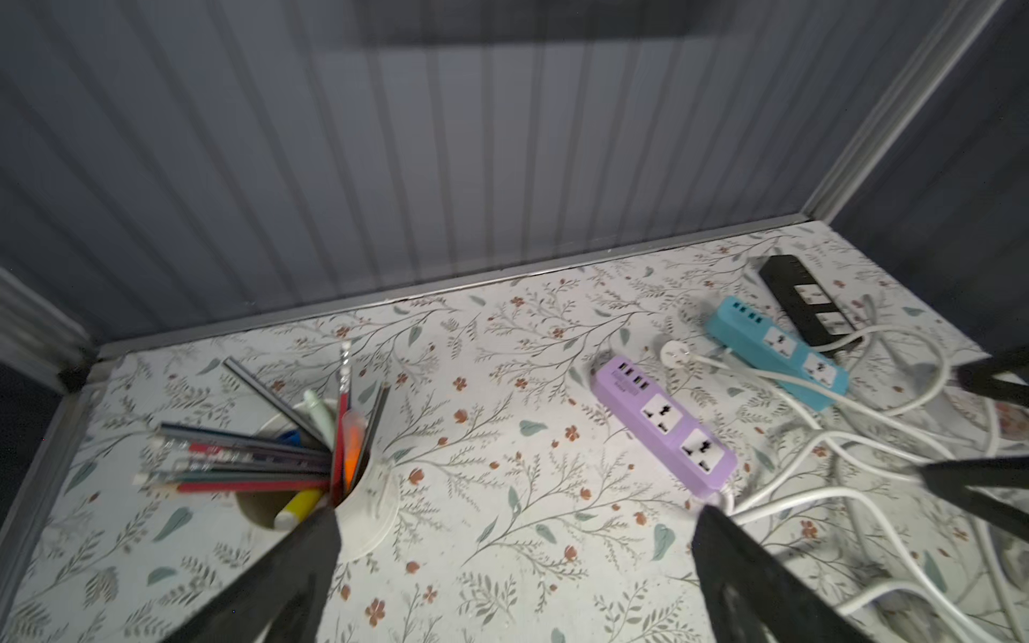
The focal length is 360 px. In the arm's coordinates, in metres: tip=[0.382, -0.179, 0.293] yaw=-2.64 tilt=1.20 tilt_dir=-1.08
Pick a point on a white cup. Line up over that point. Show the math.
White cup: at (367, 501)
Going straight down, the gripper lands at: (504, 620)
Error right in the image ≈ -0.104 m
Error up in the image ≈ 0.059 m
Image right, in the arm's axes = (cos(yaw), sin(yaw)) = (cos(-2.64), sin(-2.64)) = (-0.877, -0.481)
Image up, in the arm's axes = (-sin(yaw), cos(yaw)) = (0.481, -0.877)
Move = error right × image right + error up × image up = -0.104 × (-0.877, -0.481) + 0.059 × (0.481, -0.877) = (0.120, -0.002) m
New position = tip + move = (0.382, -0.179) + (0.120, -0.002) = (0.502, -0.181) m
Distance to move = √(0.120² + (-0.002)²) = 0.120 m
Lined up before moving (within 0.02 m)? 0.120 ≥ 0.02, so no
